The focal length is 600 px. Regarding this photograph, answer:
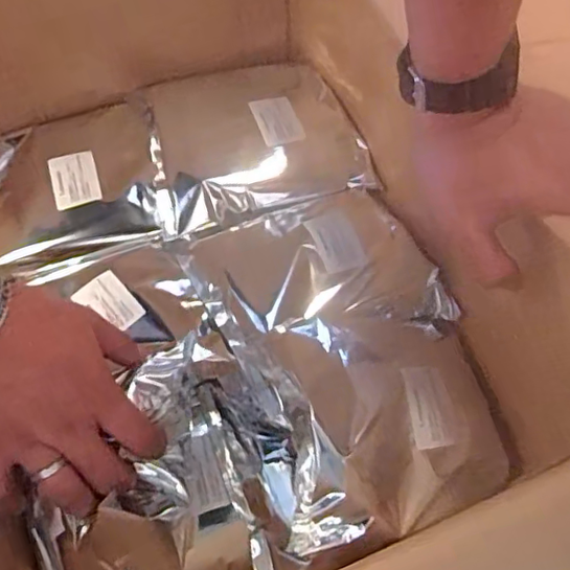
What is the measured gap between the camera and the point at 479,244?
354mm

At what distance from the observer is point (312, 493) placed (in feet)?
1.289

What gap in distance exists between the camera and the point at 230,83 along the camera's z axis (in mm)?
608

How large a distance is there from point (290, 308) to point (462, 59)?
9.91 inches

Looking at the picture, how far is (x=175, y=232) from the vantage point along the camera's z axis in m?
0.546

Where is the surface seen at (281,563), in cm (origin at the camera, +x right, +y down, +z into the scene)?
(-0.2, 21.3, 46.8)

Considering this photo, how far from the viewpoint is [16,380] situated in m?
0.353

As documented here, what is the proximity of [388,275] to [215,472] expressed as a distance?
223 mm

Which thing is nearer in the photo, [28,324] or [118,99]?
[28,324]

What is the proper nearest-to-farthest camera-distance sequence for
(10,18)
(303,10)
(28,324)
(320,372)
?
(28,324), (320,372), (10,18), (303,10)

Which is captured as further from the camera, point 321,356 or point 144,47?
point 144,47

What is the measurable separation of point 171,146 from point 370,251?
0.209 m

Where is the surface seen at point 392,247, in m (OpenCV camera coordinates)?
(0.097, -0.034, 0.543)

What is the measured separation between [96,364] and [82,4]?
33.0cm

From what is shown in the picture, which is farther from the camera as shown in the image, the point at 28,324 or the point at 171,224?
the point at 171,224

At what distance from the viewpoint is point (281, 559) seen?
18.42 inches

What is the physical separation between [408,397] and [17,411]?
25.9cm

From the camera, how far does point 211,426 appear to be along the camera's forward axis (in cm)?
50.9

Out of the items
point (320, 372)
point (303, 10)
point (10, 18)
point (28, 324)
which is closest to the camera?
point (28, 324)

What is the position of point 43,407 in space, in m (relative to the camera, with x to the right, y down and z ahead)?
(-0.139, 0.071, 0.355)

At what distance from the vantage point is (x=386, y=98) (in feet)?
1.702

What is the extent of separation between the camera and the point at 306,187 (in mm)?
586

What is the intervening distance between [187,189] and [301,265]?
0.128 meters
